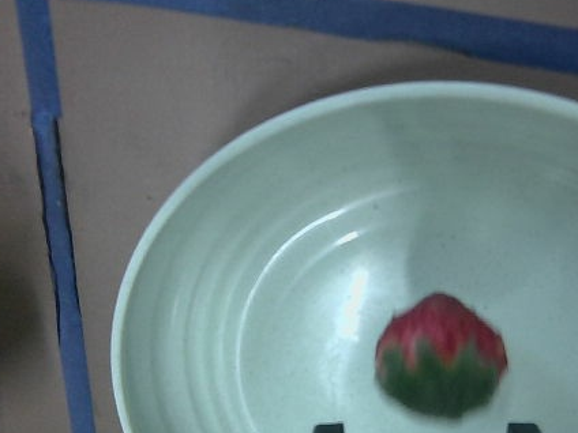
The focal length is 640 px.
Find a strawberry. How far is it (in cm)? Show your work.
Pixel: (442, 360)
Edge pixels: (388, 324), (493, 393)
Apparent size = √((493 − 388)² + (393 − 324)²) = 126 px
Physical size ≈ 3.5 cm
Depth = focal length × physical size ÷ apparent size = 640 × 3.5 ÷ 126 = 17.8 cm
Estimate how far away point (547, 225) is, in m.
0.163
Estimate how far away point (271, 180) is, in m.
0.160
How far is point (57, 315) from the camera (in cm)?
21.4
